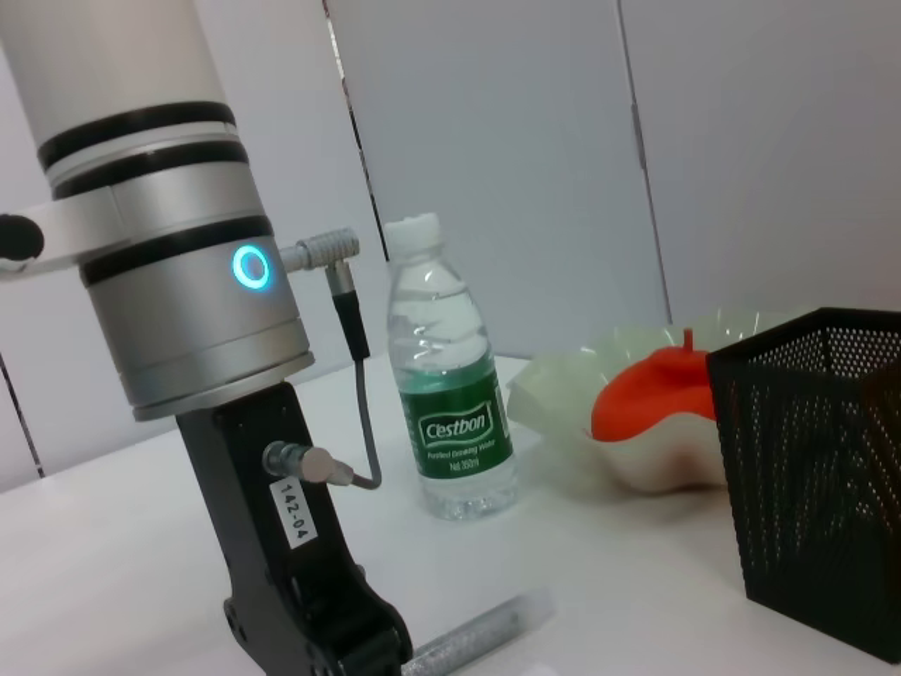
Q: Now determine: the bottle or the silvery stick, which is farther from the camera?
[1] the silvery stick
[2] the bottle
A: 2
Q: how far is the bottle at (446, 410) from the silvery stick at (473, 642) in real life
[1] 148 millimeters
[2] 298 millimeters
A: 1
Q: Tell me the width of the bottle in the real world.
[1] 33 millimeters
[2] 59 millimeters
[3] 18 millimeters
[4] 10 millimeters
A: 2
